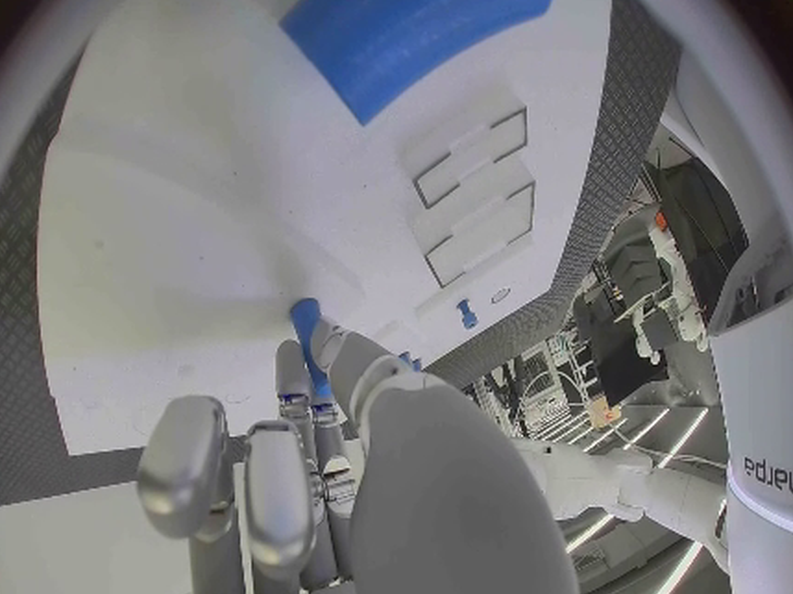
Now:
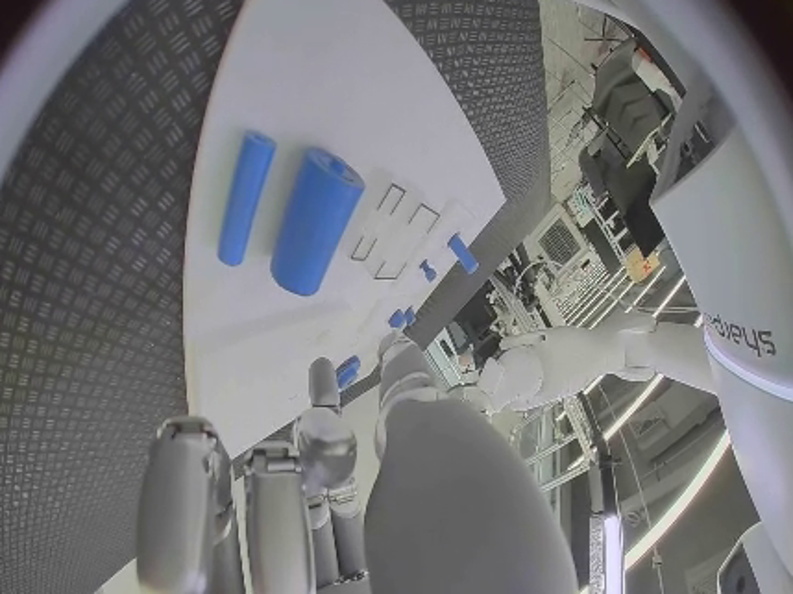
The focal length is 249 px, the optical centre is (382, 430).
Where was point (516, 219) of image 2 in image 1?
[535, 323]
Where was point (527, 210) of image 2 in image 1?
[546, 320]
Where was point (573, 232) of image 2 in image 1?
[551, 367]
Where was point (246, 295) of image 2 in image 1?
[346, 179]
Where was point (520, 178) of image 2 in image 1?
[565, 288]
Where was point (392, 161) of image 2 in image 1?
[536, 184]
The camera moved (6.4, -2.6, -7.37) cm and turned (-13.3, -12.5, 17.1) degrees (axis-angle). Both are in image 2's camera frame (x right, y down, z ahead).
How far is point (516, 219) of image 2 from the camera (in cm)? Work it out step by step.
In image 1: (535, 323)
Lens distortion: too large to triangulate
Depth ≈ 38.6 cm
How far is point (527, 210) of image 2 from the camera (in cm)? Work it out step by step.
In image 1: (546, 320)
Lens distortion: too large to triangulate
Depth ≈ 38.1 cm
